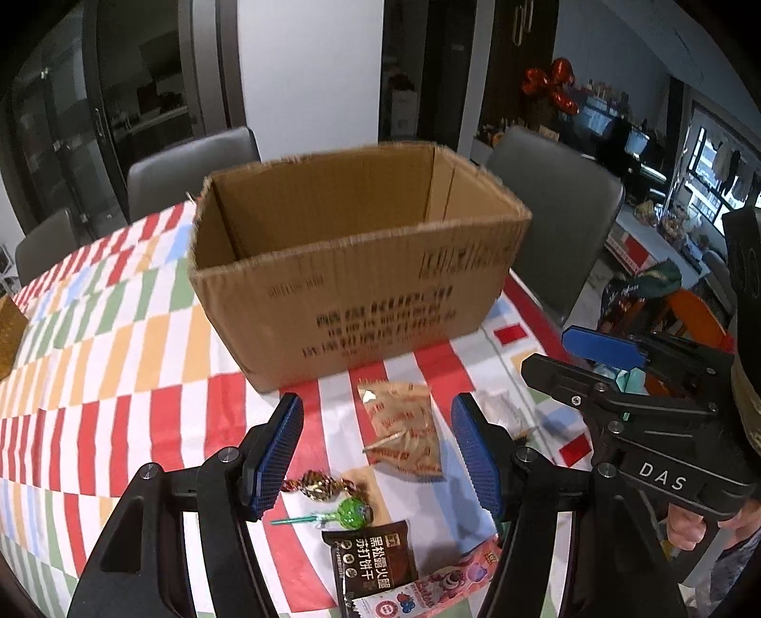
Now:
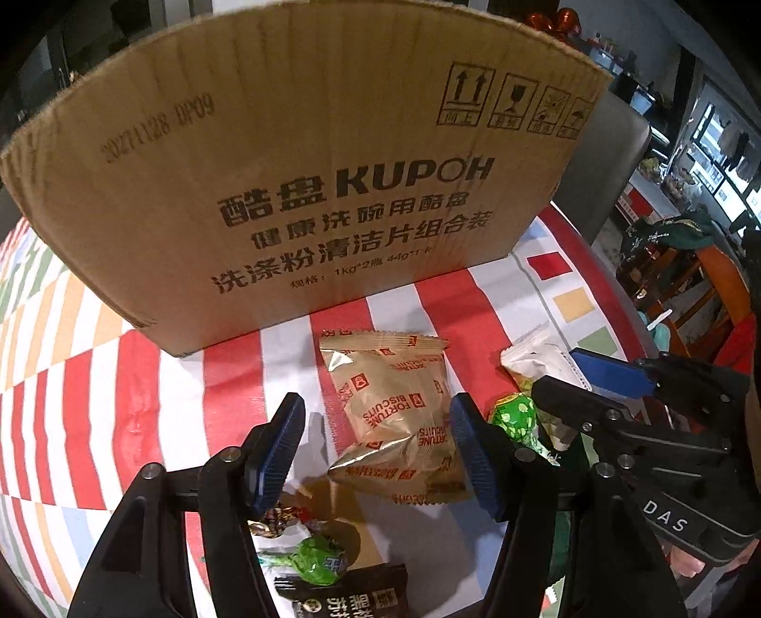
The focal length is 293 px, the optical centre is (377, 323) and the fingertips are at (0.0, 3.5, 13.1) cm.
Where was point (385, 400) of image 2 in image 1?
[393, 415]
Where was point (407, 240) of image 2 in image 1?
[407, 330]
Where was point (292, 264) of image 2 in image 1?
[345, 344]
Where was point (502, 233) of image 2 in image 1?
[467, 320]
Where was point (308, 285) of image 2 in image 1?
[351, 355]
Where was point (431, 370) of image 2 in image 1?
[420, 402]
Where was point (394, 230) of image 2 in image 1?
[399, 326]
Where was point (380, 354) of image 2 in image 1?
[391, 394]
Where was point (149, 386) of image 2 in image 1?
[236, 412]
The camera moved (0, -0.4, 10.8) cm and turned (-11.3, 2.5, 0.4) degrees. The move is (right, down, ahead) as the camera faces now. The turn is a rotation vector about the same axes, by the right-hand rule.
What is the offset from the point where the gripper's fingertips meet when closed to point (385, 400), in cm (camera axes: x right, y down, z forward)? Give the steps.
In image 1: (393, 415)
Lens distortion: too large to triangulate
Depth ≈ 10.9 cm
Right of the camera = (x - centre x) × depth / focal length = (385 - 377) × 10.9 / 293 = 0.3 cm
Down from the camera = (y - centre y) × depth / focal length = (400 - 323) × 10.9 / 293 = 2.9 cm
Offset = (right, down, depth) - fingertips = (0.3, 2.9, 10.9) - (0.0, 3.5, 13.1) = (0.3, -0.6, -2.2) cm
Would the fingertips close on that exact spot? maybe
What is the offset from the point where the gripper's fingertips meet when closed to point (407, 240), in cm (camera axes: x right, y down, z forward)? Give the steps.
In image 1: (407, 330)
Lens distortion: too large to triangulate
Depth ≈ 13.2 cm
Right of the camera ≈ 1.4 cm
Down from the camera ≈ -3.9 cm
Offset = (right, down, depth) - fingertips = (1.4, -3.9, 13.2) - (0.0, 3.5, 13.1) = (1.4, -7.4, 0.1) cm
Would the fingertips close on that exact spot? no
